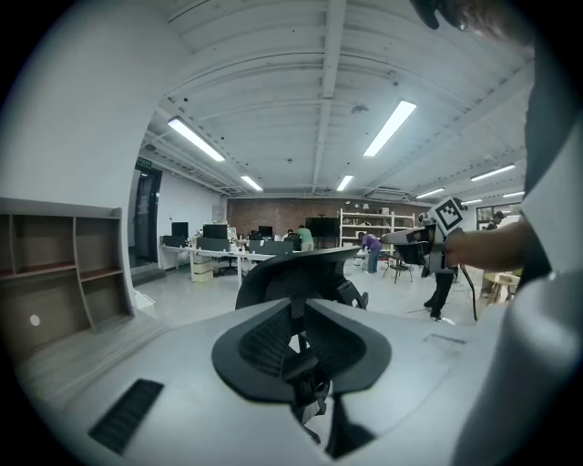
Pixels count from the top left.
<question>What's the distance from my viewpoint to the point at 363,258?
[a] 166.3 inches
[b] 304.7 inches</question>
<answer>[a]</answer>
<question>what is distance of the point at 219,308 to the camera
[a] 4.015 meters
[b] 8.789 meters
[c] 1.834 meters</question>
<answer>[c]</answer>
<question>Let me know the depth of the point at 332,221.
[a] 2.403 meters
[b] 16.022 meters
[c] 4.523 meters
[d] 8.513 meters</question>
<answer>[c]</answer>
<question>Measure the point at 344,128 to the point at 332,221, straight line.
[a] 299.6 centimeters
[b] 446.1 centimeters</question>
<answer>[a]</answer>
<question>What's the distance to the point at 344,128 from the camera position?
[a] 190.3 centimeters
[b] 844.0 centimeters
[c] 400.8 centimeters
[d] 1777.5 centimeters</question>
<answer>[a]</answer>
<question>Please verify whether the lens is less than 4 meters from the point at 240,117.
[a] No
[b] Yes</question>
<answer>[b]</answer>
